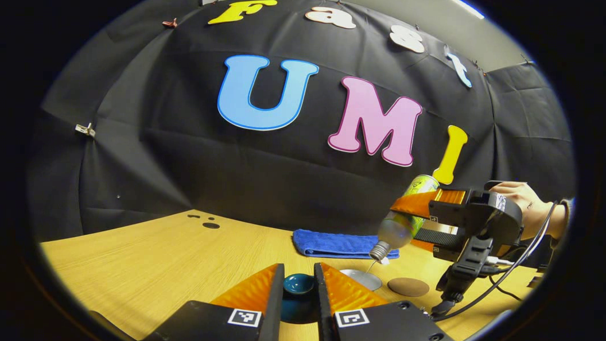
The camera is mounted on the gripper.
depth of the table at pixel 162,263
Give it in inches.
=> The table at pixel 162,263 is at a depth of 7.9 in.
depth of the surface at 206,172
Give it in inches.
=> The surface at 206,172 is at a depth of 23.3 in.
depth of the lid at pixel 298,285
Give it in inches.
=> The lid at pixel 298,285 is at a depth of 4.4 in.
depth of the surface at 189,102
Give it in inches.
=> The surface at 189,102 is at a depth of 20.8 in.
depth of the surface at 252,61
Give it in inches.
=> The surface at 252,61 is at a depth of 21.8 in.
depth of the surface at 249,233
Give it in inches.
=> The surface at 249,233 is at a depth of 20.3 in.
